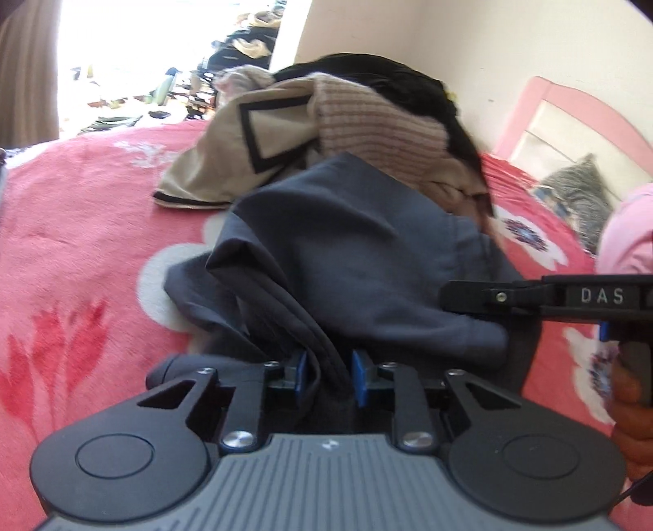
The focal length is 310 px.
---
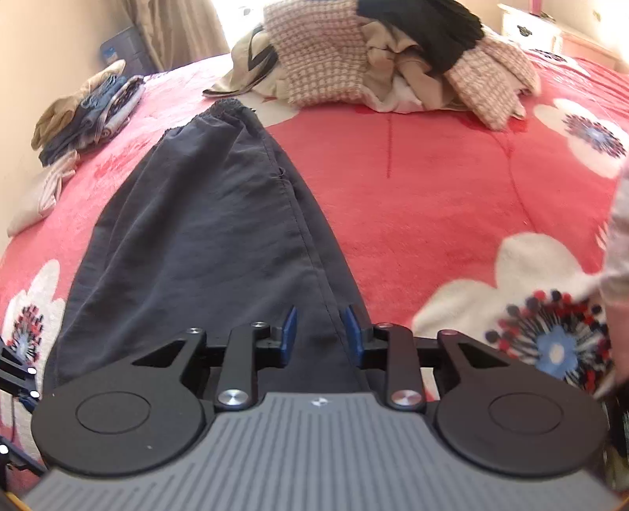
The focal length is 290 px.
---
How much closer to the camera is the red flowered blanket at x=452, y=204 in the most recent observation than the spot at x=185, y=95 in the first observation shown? 149.6 centimeters
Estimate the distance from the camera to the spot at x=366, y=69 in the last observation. roughly 31.7 centimeters
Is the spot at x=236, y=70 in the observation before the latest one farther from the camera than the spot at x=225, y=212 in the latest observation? yes
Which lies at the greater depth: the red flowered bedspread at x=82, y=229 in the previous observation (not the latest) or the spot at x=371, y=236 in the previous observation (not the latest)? the red flowered bedspread at x=82, y=229 in the previous observation (not the latest)
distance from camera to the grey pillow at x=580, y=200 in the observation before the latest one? roughly 75.7 centimeters
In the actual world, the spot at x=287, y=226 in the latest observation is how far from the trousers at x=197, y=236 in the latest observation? roughly 7.8 centimeters
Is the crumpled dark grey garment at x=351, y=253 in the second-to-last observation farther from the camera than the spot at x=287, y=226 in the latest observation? no
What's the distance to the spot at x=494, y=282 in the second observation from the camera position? roughly 18.6 centimeters
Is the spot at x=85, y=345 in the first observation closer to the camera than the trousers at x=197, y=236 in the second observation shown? yes
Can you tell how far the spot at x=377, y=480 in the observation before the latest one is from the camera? roughly 4.8 centimeters
